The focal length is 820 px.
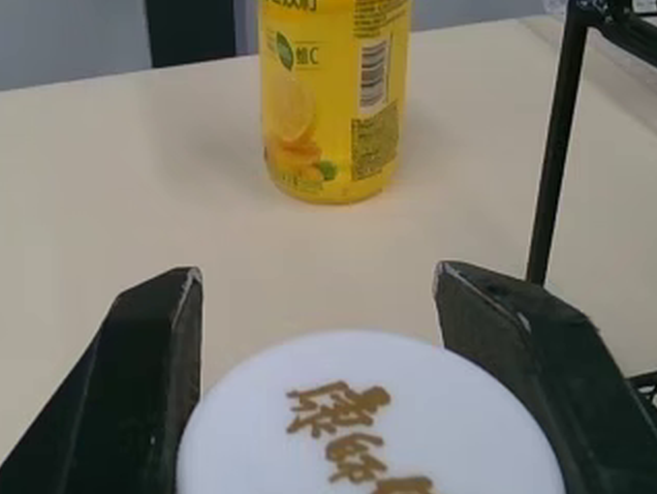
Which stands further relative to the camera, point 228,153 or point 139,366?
point 228,153

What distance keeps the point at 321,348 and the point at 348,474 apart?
14 millimetres

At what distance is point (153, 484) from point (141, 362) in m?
0.015

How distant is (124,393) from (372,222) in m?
0.293

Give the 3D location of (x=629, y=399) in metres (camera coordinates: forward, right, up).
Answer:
(0.071, 0.025, -0.013)

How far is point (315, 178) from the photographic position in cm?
36.0

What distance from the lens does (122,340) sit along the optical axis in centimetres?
7.4

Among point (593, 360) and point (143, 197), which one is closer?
point (593, 360)

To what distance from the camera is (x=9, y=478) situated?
6.2 centimetres

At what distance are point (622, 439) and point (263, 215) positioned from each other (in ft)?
0.988

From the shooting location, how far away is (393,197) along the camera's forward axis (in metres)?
0.374

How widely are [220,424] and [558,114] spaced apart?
0.119 meters

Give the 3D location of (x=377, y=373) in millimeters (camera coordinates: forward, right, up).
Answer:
(73, 4, -11)

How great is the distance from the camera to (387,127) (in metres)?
0.356

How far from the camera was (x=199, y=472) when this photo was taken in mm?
63

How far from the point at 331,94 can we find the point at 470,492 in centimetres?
28.1

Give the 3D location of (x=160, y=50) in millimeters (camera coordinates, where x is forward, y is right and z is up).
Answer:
(616, -131, 152)

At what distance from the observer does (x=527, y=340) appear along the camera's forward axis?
0.256 feet

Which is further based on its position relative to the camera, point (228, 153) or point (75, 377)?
point (228, 153)

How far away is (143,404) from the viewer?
2.63 inches

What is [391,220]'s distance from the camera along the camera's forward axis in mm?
359
